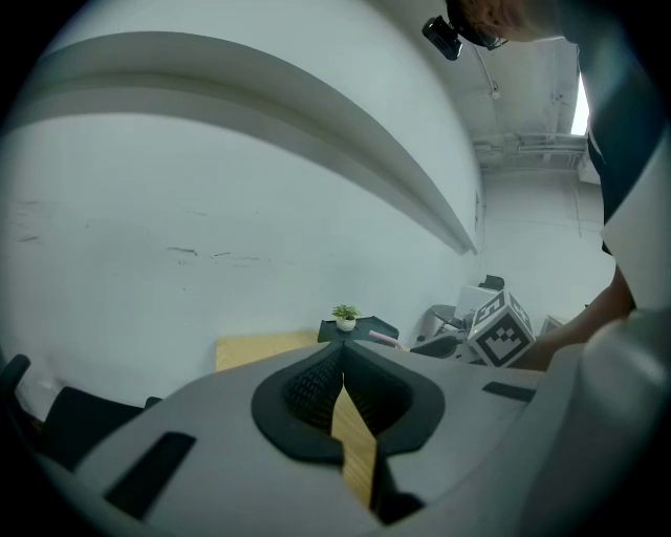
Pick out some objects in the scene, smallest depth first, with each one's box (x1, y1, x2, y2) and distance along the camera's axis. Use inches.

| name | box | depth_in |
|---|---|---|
| black tray | [318, 316, 399, 347] | 18.2 |
| green potted plant | [332, 305, 361, 331] | 18.5 |

